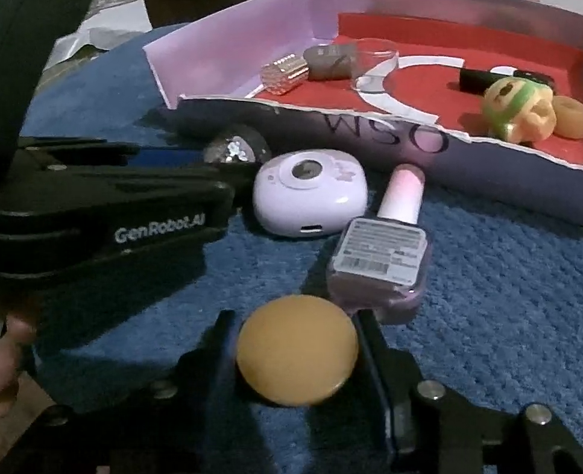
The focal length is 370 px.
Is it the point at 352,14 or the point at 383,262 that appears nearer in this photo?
the point at 383,262

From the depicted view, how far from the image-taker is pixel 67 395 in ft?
0.399

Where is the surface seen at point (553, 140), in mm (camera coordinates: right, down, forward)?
(166, -60, 186)

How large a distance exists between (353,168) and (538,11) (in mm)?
264

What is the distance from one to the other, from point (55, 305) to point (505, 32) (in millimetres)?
397

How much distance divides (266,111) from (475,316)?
136mm

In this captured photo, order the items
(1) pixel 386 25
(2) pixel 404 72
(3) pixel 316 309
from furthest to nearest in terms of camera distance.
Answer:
(1) pixel 386 25, (2) pixel 404 72, (3) pixel 316 309

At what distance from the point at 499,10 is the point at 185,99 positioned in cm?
28.3

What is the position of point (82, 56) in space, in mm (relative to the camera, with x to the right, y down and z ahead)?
(-484, -411, 680)

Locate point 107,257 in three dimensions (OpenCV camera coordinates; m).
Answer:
(-0.046, 0.005, 0.085)

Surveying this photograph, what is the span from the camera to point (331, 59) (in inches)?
10.69

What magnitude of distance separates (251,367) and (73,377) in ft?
0.273

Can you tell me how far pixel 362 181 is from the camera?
15.8 centimetres

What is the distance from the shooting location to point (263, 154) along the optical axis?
0.599 ft

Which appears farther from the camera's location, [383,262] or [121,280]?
[121,280]

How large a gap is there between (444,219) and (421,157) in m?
0.030

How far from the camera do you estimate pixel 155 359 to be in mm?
131

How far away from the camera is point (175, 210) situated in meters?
0.101

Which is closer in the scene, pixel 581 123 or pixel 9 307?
pixel 9 307

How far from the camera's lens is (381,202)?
0.512 feet

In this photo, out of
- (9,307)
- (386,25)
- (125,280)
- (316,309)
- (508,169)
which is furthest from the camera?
(386,25)

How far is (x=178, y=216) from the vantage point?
10.3 cm

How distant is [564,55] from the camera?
23.8cm
